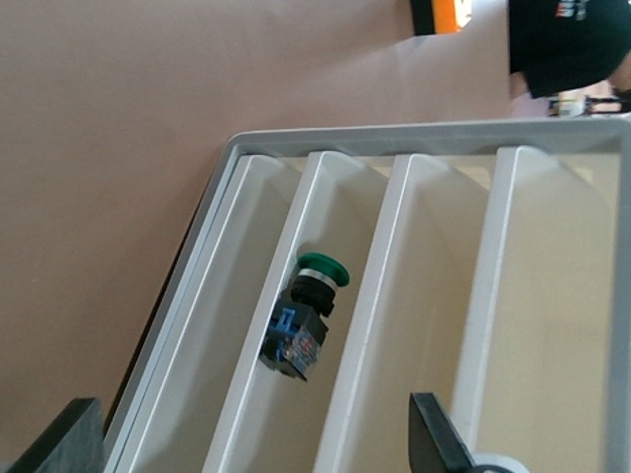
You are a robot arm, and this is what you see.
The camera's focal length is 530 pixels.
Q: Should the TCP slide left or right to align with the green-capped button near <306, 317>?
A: Should be right.
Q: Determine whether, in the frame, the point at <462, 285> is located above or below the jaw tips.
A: In the frame, the point at <462, 285> is above the jaw tips.
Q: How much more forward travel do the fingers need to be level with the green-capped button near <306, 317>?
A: Roughly 165 mm.
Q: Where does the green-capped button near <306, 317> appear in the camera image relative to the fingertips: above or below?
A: The green-capped button near <306, 317> appears above the fingertips in the camera image.
